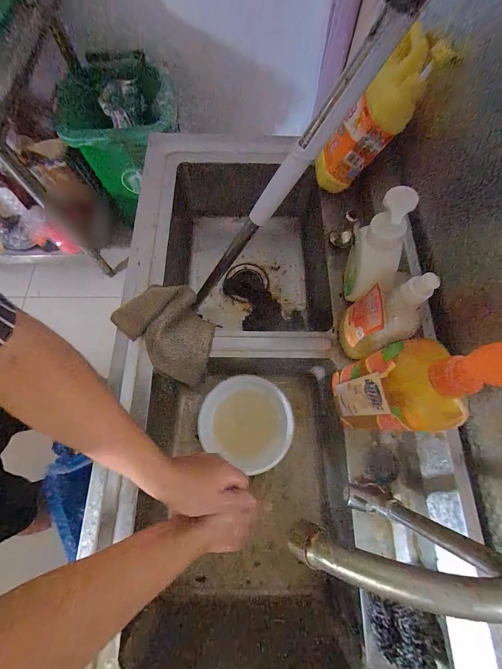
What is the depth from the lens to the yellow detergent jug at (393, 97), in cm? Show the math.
Edge pixels: (437, 36), (326, 191)
Physical span across the line of sight ≈ 32.9 cm
Span in the image = √((437 - 326)² + (191 - 36)²) = 191 px
Focal length ≈ 270 px
Depth = focal length · physical span / span in the image = 270 · 32.9 / 191 = 46.5 cm
